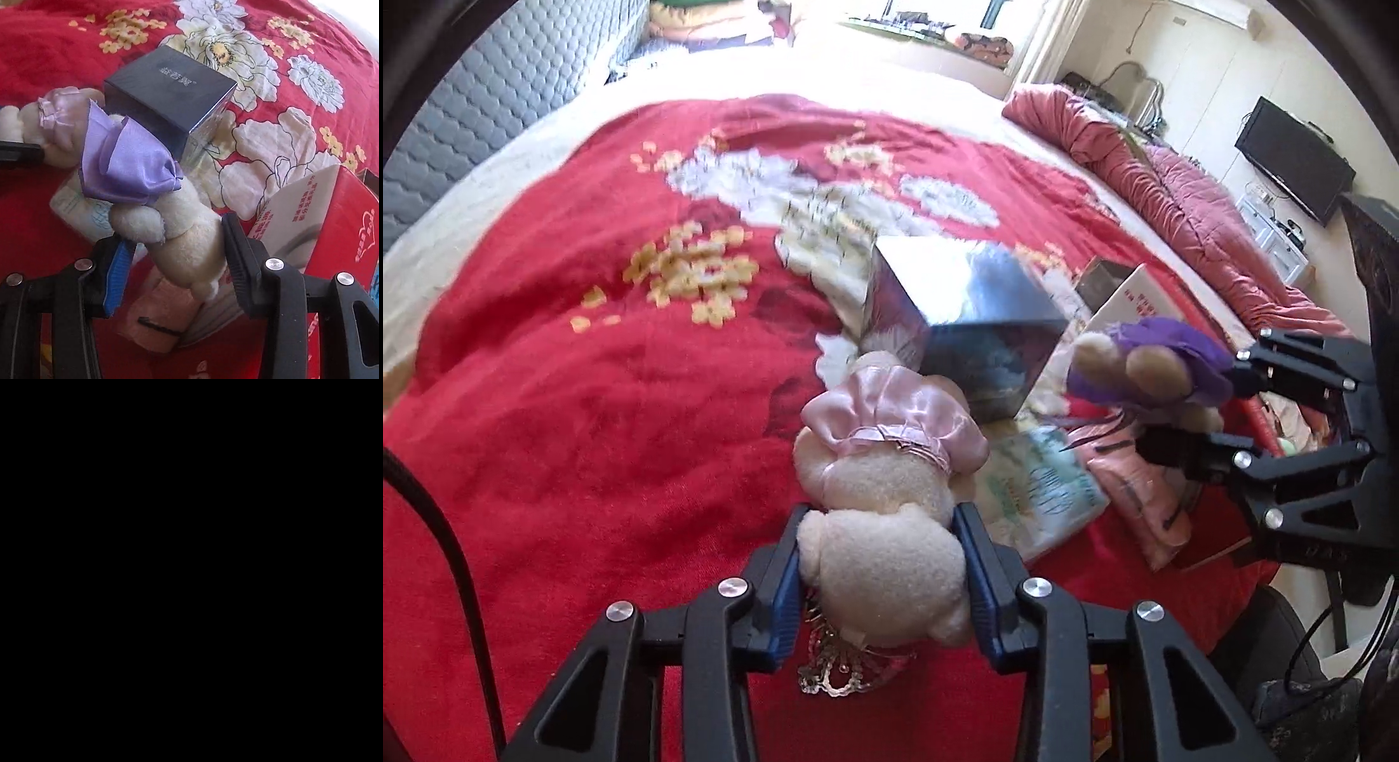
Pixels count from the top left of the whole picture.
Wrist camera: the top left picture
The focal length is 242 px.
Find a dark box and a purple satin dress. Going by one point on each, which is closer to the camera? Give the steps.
Dark box: at (171, 96), depth ≈ 15.6 cm
Purple satin dress: at (144, 177), depth ≈ 8.3 cm
Depths: 8.3 < 15.6
Closer: purple satin dress
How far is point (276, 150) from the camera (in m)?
0.22
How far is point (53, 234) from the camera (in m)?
0.15
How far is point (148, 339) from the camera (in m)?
0.12
